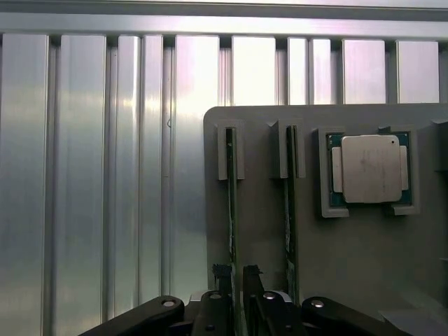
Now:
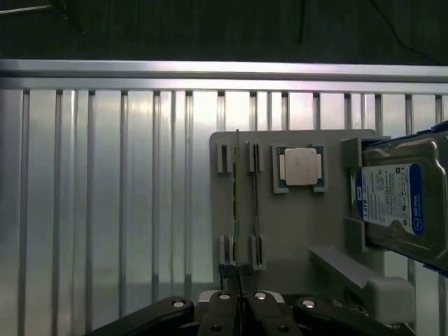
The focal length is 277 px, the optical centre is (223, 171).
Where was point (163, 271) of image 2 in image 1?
out of view
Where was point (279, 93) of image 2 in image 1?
[327, 41]
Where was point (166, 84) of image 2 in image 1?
[129, 23]
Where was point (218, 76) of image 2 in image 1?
[220, 11]
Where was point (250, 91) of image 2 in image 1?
[277, 37]
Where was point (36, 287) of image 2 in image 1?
out of view
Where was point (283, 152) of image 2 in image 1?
[338, 143]
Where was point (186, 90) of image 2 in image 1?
[164, 35]
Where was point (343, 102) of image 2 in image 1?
[437, 58]
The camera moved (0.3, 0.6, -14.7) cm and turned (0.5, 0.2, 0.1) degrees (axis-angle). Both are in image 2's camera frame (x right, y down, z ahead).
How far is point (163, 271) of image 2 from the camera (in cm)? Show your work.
In image 1: out of view, so can't triangulate
Depth: about 33.1 cm
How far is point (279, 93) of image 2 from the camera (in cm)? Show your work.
In image 1: (327, 41)
Lens distortion: small
Corrected for the turn = (327, 41) rotated by (-0.5, -0.2, -0.1) degrees = (325, 44)
Shift in y = 44 - 93 = -49 px
Pixels from centre = 44 - 171 = -127 px
Depth = (focal length * move down - pixels from centre * move ahead) / shift = (277 * 0.6 - (-127) * (-14.7)) / (-49) = (166.2 - 1866.9) / (-49) = -1700.7 / (-49) = 34.7 cm
